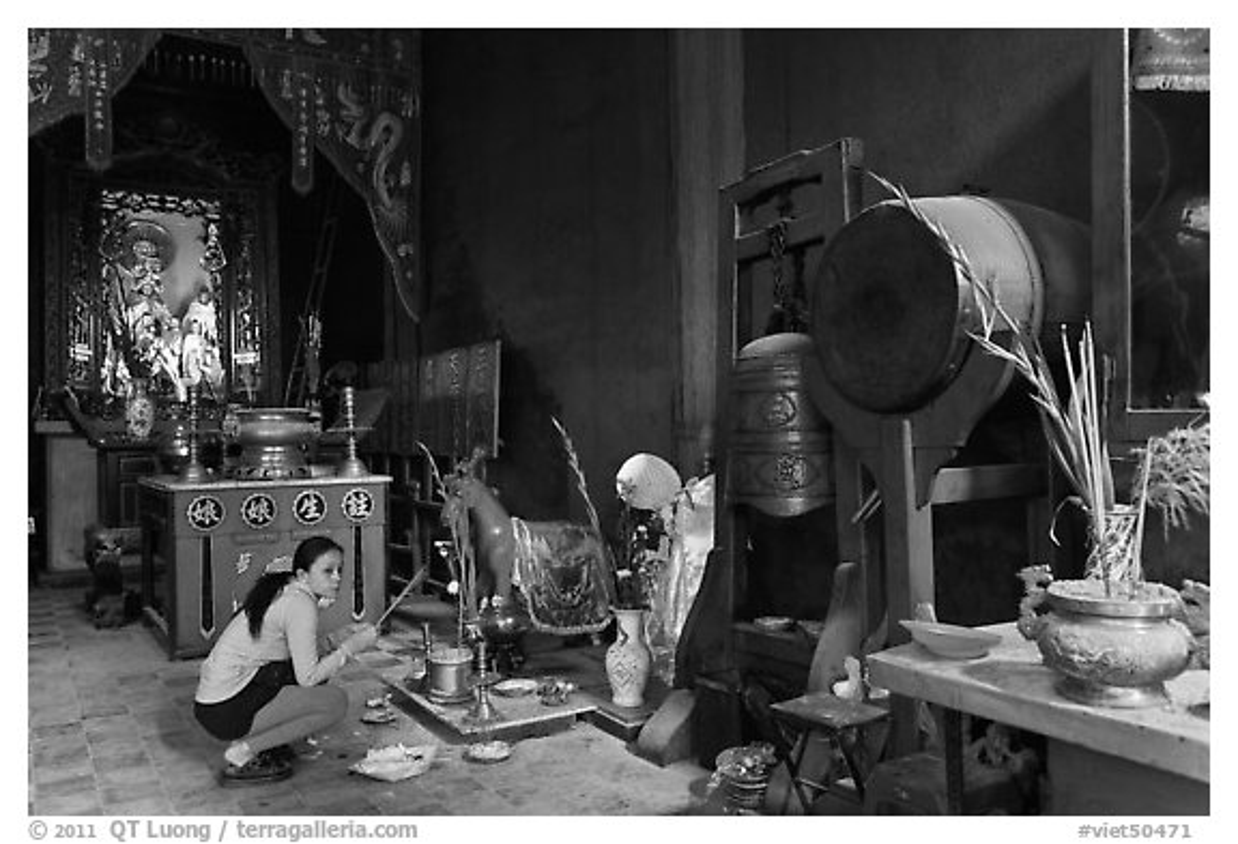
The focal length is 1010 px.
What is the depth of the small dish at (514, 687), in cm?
448.8
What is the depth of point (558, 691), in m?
4.381
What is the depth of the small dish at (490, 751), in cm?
376.1
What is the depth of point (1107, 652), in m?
1.902
